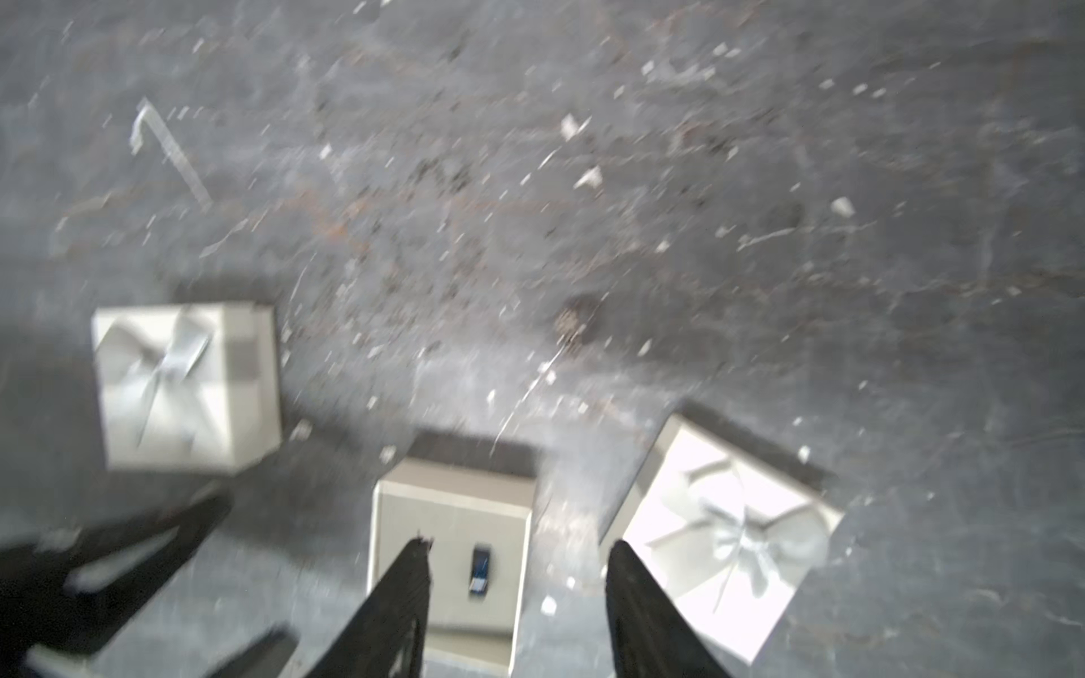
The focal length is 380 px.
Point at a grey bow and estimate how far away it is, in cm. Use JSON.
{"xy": [777, 549], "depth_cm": 16.0}
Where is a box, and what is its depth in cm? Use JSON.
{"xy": [186, 363], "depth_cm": 17.8}
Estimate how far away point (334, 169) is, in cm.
19.8
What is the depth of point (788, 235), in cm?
17.1
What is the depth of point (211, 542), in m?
0.223
